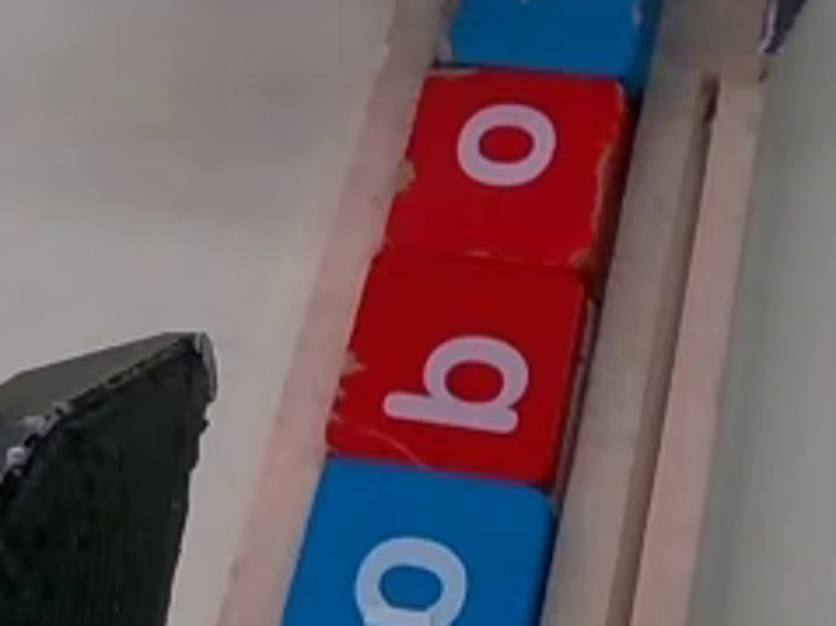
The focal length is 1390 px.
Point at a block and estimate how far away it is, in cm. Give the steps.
Location: (411, 610)
Endpoints: (298, 566), (538, 616)
Size in pixels = √((538 − 298)² + (616 − 566)²) = 245 px
True size ≈ 3.2 cm
Distance = focal length × true size ÷ size in pixels = 1390 × 3.2 ÷ 245 = 18.2 cm
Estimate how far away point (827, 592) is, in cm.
17.8
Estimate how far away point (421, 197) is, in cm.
19.9
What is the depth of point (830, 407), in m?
0.189
